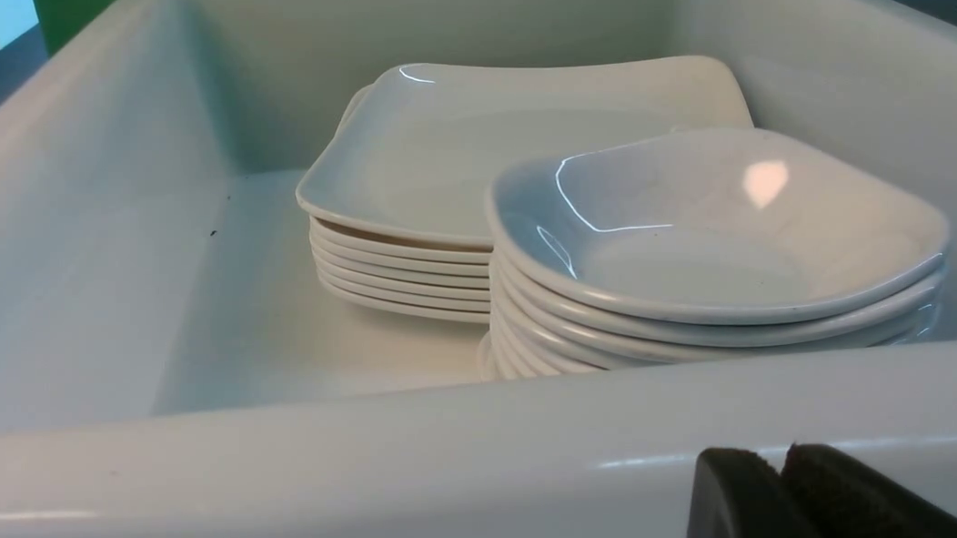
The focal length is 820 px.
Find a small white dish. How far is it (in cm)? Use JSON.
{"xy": [711, 226], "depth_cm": 29.8}
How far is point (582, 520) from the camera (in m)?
0.136
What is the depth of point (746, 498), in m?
0.100
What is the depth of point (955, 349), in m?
0.160
